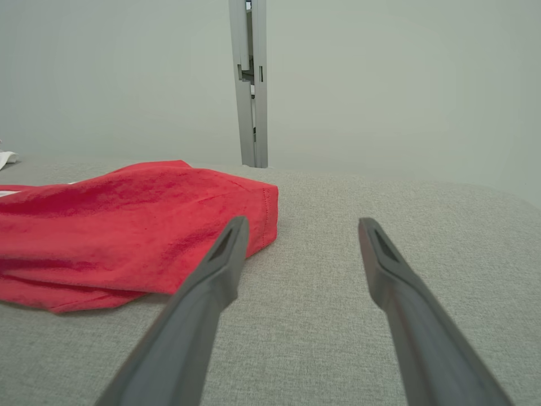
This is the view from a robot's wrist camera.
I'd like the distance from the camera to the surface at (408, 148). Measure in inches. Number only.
27.7
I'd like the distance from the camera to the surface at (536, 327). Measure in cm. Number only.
20.5
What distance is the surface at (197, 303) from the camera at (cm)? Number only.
7.3
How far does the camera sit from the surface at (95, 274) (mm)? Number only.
230
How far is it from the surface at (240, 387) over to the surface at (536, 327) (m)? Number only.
0.240
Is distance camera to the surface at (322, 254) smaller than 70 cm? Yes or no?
Yes.
